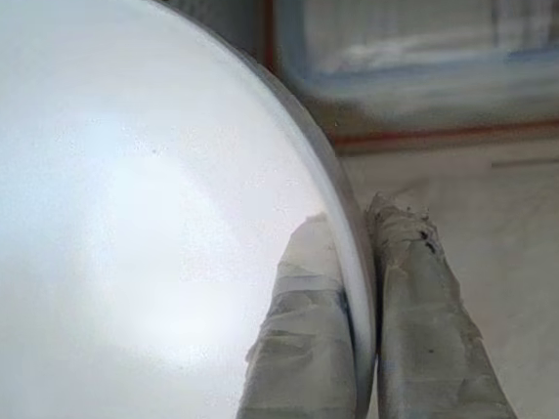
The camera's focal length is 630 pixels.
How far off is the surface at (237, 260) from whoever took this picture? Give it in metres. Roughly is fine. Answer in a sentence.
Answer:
I'd estimate 0.15 metres.
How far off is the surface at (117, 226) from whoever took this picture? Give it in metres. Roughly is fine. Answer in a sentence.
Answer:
I'd estimate 0.16 metres.
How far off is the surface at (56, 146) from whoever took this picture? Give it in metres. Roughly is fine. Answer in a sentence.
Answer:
I'd estimate 0.15 metres.
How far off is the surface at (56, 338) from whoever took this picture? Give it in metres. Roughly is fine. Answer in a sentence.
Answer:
I'd estimate 0.16 metres.
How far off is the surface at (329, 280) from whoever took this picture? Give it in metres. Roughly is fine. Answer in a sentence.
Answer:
I'd estimate 0.10 metres.
